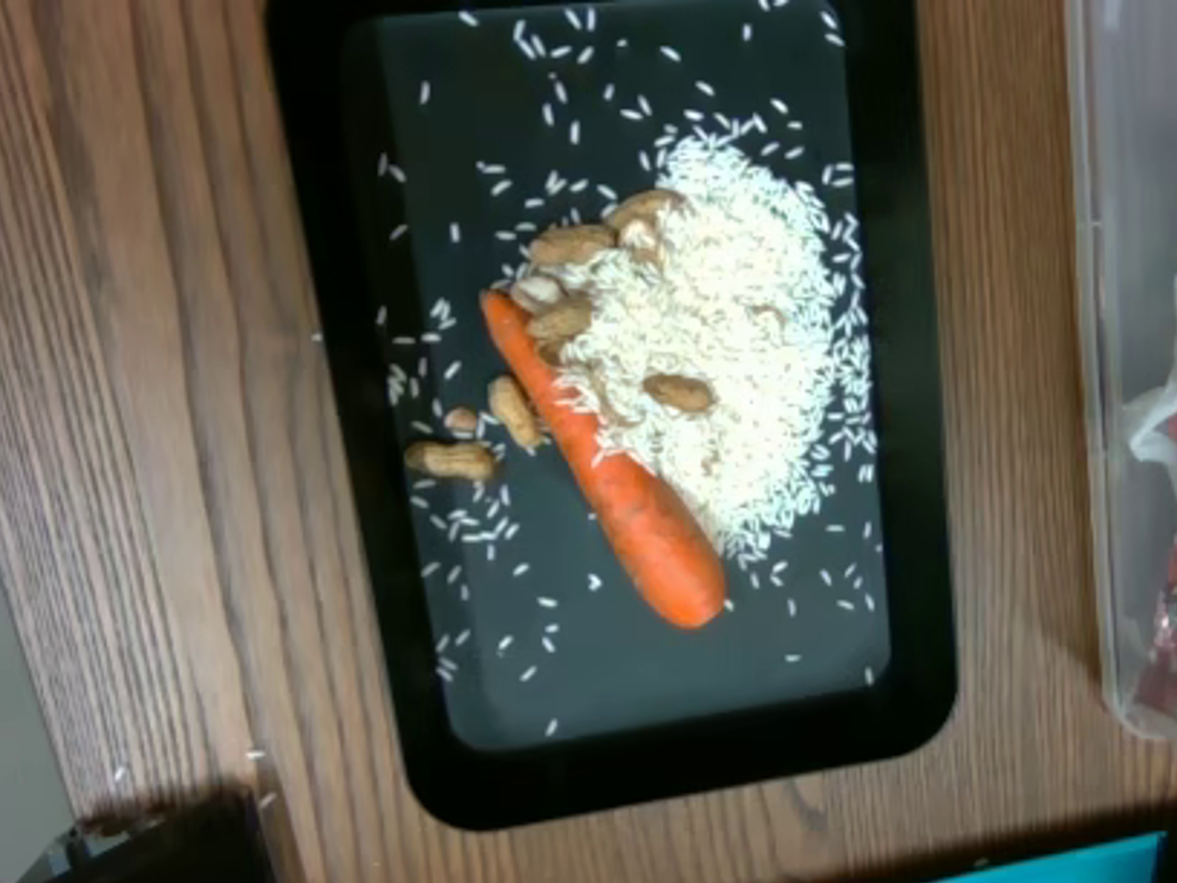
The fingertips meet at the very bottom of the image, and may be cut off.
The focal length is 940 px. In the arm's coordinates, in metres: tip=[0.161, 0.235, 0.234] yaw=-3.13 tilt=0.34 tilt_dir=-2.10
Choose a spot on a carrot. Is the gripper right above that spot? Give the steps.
Carrot: at (664, 552)
Spot straight below the gripper: (584, 508)
Gap right in the picture ~ 0.025 m
Gap up in the picture ~ -0.012 m
Picture right, in the arm's axes = (cos(yaw), sin(yaw)) = (cos(-3.13), sin(-3.13)) = (-1.000, -0.012)
Picture up, in the arm's axes = (-sin(yaw), cos(yaw)) = (0.012, -1.000)
Move = gap right * picture right + gap up * picture up = 0.025 * (-1.000, -0.012) + (-0.012) * (0.012, -1.000) = (-0.025, 0.012) m
Target = tip + move = (0.161, 0.235) + (-0.025, 0.012) = (0.136, 0.247) m
Distance to move = sqrt((-0.025)**2 + 0.012**2) = 0.028 m
Lined up (within 0.02 m)? 0.028 >= 0.02, so no
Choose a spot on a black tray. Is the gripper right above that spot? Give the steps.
Black tray: at (659, 711)
Spot straight below the gripper: (584, 508)
Gap right in the picture ~ 0.026 m
Gap up in the picture ~ -0.076 m
Picture right, in the arm's axes = (cos(yaw), sin(yaw)) = (cos(-3.13), sin(-3.13)) = (-1.000, -0.012)
Picture up, in the arm's axes = (-sin(yaw), cos(yaw)) = (0.012, -1.000)
Move = gap right * picture right + gap up * picture up = 0.026 * (-1.000, -0.012) + (-0.076) * (0.012, -1.000) = (-0.027, 0.076) m
Target = tip + move = (0.161, 0.235) + (-0.027, 0.076) = (0.134, 0.311) m
Distance to move = sqrt((-0.027)**2 + 0.076**2) = 0.081 m
Lined up (within 0.02 m)? 0.081 >= 0.02, so no
